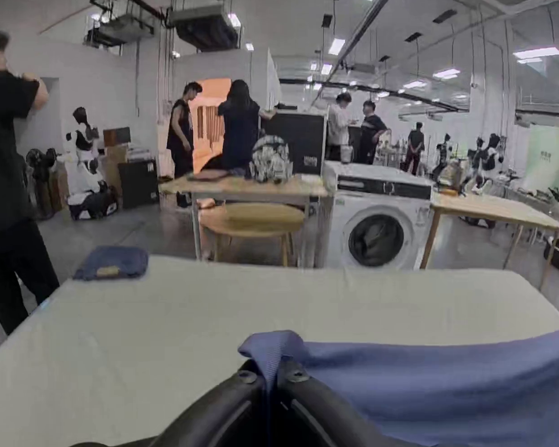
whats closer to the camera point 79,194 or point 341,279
Point 341,279.
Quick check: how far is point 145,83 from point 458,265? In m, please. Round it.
6.7 meters.
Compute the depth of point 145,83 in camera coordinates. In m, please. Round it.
4.9 meters.
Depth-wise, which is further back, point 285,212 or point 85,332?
Point 285,212.
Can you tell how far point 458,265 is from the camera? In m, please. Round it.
2.4 meters.
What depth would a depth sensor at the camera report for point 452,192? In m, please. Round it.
1.7 meters.
